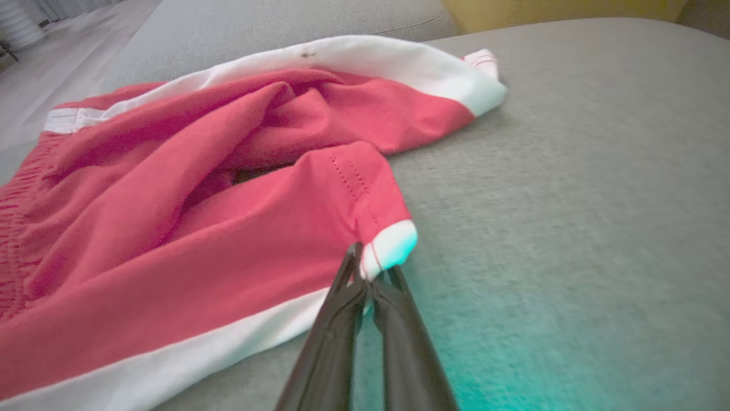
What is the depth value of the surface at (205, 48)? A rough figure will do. 15 inches
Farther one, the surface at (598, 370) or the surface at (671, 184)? The surface at (671, 184)
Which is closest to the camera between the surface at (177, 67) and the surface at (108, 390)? The surface at (108, 390)
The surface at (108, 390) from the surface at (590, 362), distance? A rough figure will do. 6 inches
